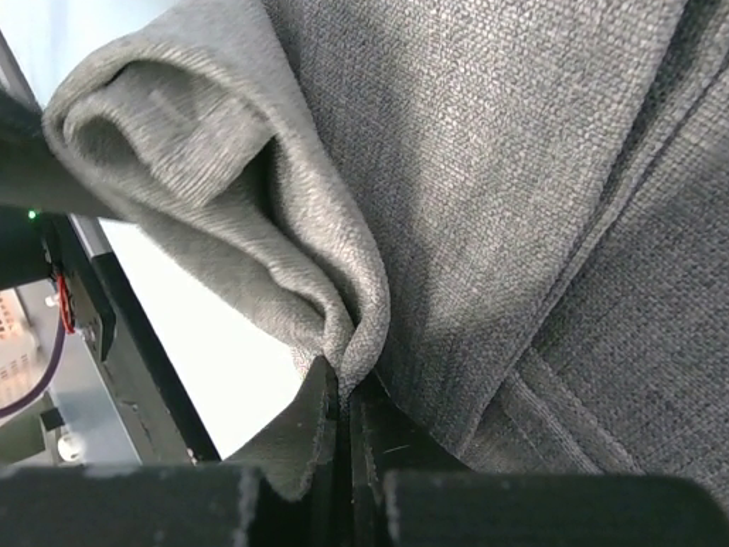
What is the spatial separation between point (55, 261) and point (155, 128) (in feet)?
1.070

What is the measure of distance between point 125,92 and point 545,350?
0.104m

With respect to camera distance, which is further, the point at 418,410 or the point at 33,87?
the point at 33,87

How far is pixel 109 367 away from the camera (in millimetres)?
401

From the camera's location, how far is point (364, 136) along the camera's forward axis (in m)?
0.136

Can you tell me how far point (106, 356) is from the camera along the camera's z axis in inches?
15.68

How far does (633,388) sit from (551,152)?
0.145 ft

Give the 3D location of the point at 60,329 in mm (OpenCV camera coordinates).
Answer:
(-261, 47, 470)

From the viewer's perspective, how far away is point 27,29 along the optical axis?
33.3 centimetres

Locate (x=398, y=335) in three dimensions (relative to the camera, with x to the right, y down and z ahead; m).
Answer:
(0.008, 0.015, 0.142)

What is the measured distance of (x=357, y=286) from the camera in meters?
0.129

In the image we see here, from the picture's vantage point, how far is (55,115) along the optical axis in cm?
12.4

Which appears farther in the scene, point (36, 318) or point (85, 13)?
point (36, 318)

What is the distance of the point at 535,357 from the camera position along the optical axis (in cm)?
11.4

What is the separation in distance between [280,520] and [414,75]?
9.8 cm

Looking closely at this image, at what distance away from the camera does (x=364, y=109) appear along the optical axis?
0.133 m

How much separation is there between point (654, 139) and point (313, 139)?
0.231 feet

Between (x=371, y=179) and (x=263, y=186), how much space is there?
28 millimetres

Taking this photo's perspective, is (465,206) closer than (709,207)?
No

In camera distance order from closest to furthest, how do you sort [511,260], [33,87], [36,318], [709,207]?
1. [709,207]
2. [511,260]
3. [33,87]
4. [36,318]

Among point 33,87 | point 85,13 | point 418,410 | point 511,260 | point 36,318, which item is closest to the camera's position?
point 511,260

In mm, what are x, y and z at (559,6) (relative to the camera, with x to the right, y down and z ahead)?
(31, -43, 93)

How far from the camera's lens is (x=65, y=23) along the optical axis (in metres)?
0.278
